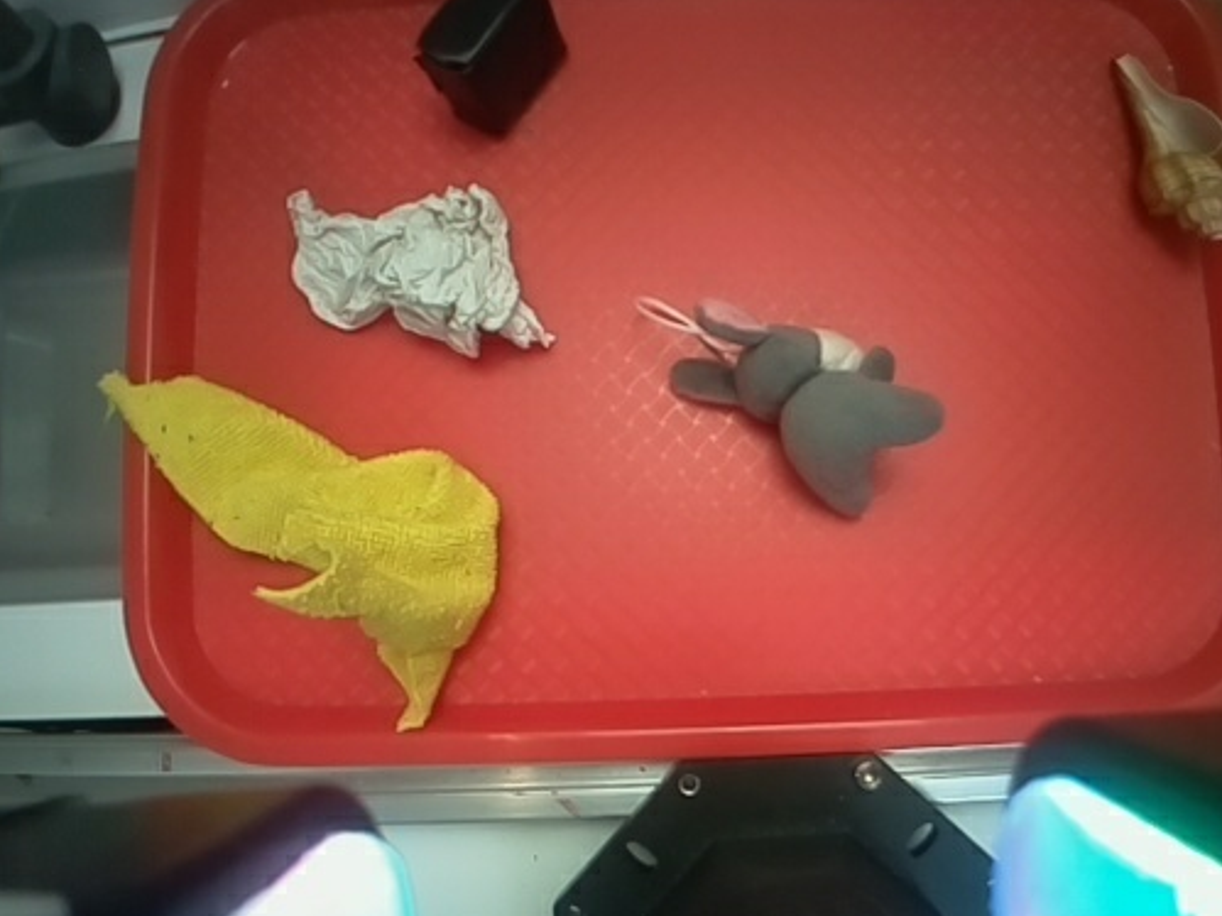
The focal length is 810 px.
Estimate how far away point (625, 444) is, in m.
0.282
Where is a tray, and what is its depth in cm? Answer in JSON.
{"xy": [1051, 275], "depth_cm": 29.1}
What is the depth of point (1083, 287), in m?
0.291
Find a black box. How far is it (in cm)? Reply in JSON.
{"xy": [491, 37], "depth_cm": 25.0}
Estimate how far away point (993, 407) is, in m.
0.287
